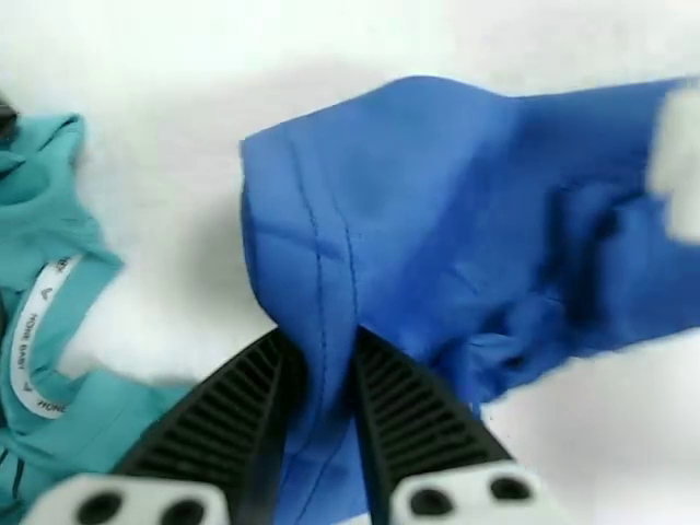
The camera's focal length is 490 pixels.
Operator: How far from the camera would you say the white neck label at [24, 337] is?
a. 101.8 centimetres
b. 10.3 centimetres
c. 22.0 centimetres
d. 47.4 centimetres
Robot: c
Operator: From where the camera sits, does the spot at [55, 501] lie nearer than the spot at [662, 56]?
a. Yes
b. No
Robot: a
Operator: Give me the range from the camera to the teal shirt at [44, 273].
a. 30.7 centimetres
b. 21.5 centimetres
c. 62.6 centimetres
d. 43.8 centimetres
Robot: b
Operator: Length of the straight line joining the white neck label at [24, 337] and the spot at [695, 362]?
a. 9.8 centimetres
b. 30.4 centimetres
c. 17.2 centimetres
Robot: b
